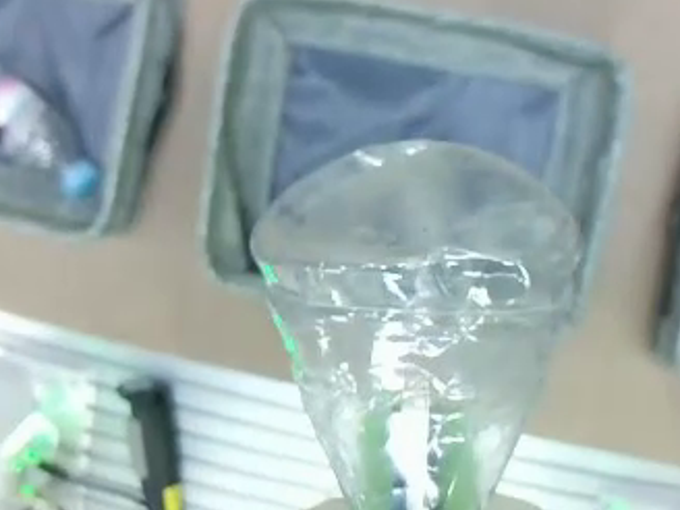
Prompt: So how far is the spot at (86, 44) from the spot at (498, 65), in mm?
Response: 343 millimeters.

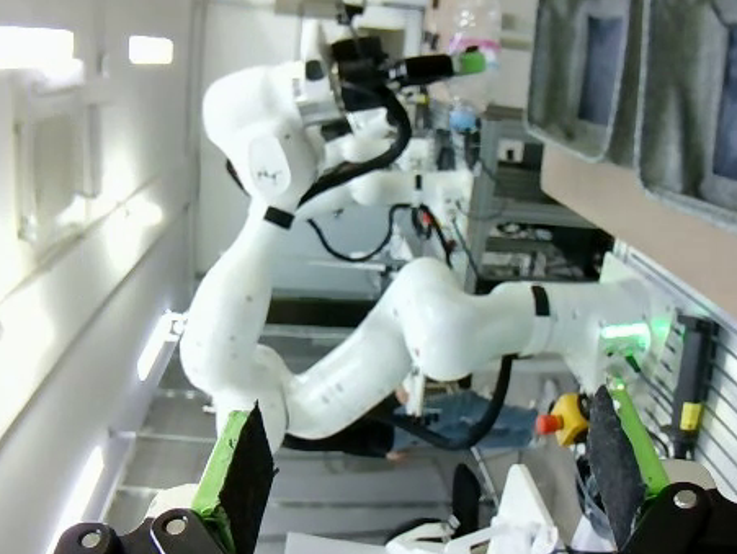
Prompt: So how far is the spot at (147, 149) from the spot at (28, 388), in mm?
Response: 2253 millimeters.

